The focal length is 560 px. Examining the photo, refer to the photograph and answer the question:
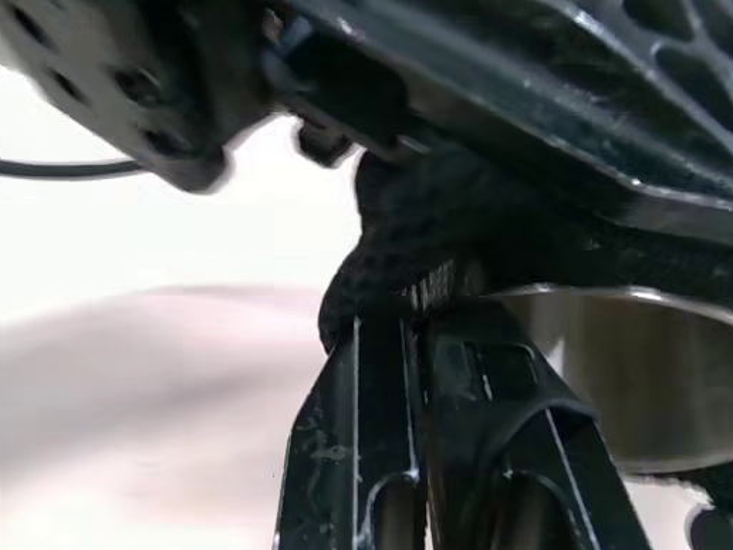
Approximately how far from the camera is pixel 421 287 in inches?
2.98

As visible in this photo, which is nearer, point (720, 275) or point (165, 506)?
point (720, 275)

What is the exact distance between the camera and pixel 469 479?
60 mm

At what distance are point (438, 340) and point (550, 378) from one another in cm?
1.4

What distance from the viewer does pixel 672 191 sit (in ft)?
0.19

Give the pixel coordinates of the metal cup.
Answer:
(662,385)

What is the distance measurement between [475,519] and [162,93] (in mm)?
63

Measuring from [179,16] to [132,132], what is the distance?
0.03 meters

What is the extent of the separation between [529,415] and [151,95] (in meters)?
0.06

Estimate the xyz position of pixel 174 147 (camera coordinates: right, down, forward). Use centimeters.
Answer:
(-2.9, -1.9, 8.3)

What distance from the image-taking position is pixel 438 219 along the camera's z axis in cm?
7.4

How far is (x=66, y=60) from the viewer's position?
7.6cm

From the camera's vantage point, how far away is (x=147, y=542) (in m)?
0.14

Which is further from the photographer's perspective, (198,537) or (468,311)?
(198,537)

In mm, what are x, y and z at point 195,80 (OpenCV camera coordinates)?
(-22, -25, 72)

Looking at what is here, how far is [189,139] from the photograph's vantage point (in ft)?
0.26

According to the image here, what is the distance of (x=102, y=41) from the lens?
0.07 meters

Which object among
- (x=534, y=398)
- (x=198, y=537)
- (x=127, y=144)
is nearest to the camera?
(x=534, y=398)
